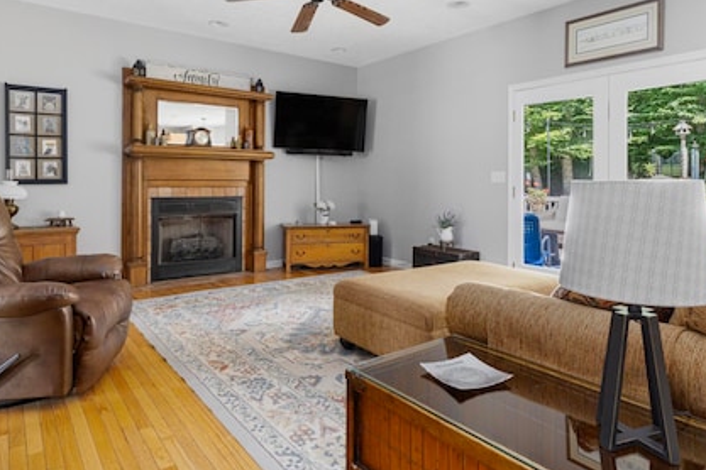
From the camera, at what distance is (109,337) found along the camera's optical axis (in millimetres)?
2643

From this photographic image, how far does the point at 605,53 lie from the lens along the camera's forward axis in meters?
4.04

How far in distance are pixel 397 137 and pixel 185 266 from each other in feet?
10.1

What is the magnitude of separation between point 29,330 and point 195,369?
921 millimetres

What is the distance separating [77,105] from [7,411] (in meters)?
3.35

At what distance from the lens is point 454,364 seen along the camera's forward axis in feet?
4.96

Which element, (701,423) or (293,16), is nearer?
(701,423)

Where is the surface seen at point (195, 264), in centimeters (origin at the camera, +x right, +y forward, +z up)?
(-178, 550, -31)

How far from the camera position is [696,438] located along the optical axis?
3.67 feet

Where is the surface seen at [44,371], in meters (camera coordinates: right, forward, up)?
(-1.49, 2.38, -0.64)

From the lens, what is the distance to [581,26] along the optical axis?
13.7ft

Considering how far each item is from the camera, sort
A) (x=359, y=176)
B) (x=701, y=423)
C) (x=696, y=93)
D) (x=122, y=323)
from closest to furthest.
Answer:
(x=701, y=423)
(x=122, y=323)
(x=696, y=93)
(x=359, y=176)

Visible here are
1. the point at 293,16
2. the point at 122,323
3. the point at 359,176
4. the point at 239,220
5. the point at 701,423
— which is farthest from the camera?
the point at 359,176

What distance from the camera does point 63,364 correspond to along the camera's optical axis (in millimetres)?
2398

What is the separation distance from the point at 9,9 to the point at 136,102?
1.34m

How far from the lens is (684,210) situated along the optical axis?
3.17 feet

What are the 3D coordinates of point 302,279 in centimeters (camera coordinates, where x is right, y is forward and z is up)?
(-57, 542, -47)

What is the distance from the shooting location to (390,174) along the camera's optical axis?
21.0 feet

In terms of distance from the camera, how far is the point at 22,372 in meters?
2.35

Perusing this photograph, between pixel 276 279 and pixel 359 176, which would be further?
pixel 359 176

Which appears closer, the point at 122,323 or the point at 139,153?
the point at 122,323

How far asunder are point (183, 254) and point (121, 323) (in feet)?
8.83

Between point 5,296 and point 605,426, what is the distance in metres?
2.42
